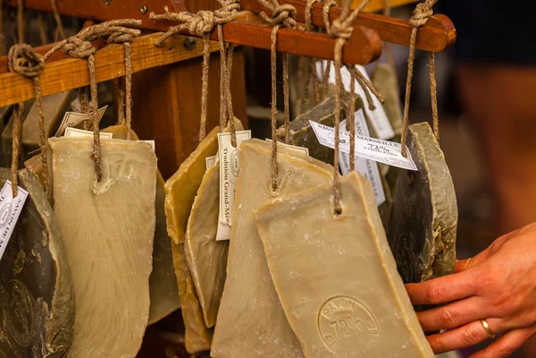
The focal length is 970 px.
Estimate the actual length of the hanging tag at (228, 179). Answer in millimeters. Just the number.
94
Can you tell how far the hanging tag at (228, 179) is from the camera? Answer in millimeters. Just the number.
834
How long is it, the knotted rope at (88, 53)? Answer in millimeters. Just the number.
132
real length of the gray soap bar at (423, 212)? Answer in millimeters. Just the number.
132
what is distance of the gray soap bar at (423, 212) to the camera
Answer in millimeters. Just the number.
812
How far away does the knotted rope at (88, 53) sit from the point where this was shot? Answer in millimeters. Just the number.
802
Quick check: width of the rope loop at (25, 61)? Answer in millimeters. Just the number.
30
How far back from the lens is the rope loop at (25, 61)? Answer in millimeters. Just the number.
770
